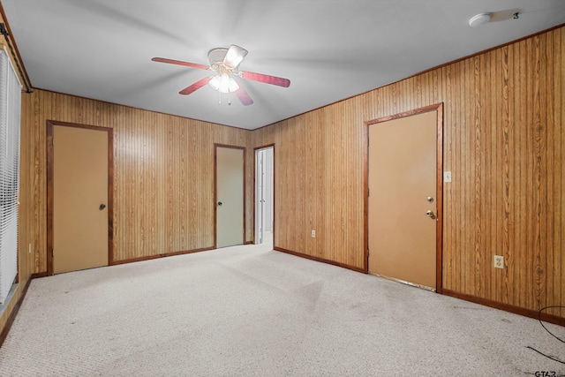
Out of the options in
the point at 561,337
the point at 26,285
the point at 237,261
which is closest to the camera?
the point at 561,337

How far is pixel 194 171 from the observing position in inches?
192

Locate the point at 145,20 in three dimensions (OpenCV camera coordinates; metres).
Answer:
(-1.09, -1.34, 2.04)

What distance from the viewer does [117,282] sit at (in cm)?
323

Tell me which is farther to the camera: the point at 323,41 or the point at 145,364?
the point at 323,41

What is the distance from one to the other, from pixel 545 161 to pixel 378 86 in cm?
192

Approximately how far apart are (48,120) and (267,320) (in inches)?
155

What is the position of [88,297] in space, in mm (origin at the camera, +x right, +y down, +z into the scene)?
(-2080, 1175, 2742)

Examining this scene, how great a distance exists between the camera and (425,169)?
118 inches

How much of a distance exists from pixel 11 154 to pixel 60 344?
70.6 inches

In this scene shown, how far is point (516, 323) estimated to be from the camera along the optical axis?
220 cm

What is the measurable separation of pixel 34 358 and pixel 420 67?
425 centimetres

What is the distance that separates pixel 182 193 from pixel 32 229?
6.64 feet

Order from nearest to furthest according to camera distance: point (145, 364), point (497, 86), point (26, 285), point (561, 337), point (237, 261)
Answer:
point (145, 364) < point (561, 337) < point (497, 86) < point (26, 285) < point (237, 261)

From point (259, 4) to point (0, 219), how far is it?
2.53m

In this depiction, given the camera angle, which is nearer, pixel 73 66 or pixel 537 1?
pixel 537 1

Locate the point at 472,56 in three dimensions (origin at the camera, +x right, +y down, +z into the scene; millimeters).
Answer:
(1948, -1356, 2615)

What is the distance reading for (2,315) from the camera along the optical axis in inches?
77.0

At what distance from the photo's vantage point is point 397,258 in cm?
323

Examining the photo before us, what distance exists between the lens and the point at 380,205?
3422 millimetres

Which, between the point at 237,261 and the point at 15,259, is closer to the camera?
the point at 15,259

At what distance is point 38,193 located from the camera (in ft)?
11.2

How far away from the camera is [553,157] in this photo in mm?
2201
